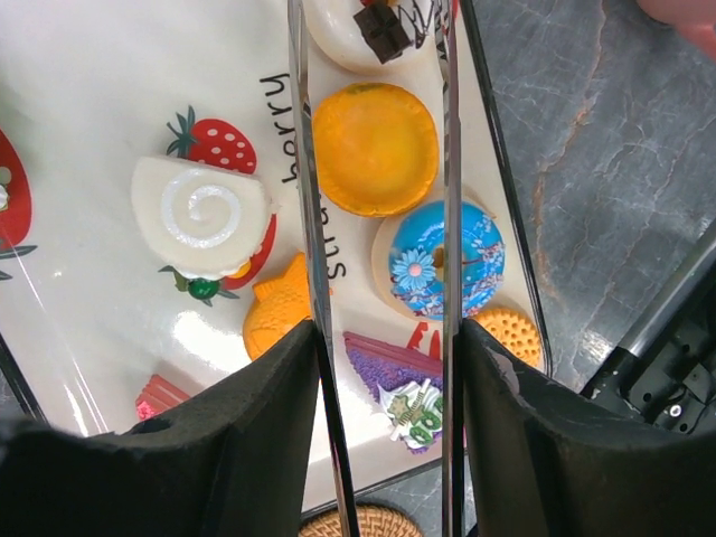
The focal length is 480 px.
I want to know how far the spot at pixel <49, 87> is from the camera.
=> 22.9 centimeters
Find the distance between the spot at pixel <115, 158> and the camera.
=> 23.8 centimeters
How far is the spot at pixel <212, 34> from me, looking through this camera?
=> 23.3 centimeters
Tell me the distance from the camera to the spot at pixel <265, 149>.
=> 24.6 centimeters
